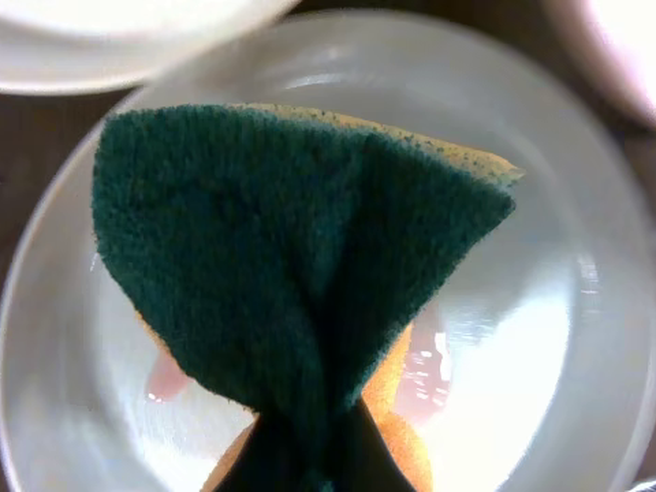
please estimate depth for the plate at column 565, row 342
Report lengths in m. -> 0.157m or so.
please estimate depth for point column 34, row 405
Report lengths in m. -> 0.122m or so.
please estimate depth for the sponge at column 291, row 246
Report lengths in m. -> 0.074m or so.
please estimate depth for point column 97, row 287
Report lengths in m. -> 0.123m or so.
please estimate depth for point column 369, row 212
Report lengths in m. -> 0.074m or so.
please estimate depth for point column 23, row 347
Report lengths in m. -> 0.120m or so.
